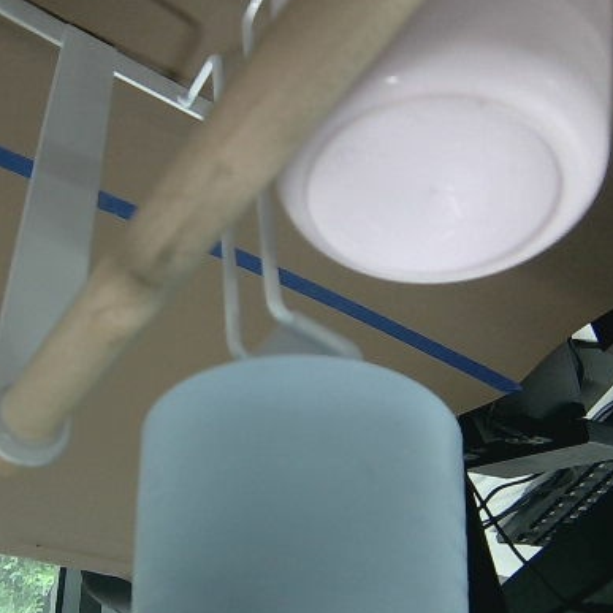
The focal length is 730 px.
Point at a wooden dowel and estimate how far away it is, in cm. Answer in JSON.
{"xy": [338, 22], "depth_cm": 8.9}
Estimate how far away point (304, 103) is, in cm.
9.6
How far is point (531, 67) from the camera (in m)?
0.11
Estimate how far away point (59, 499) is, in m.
0.55
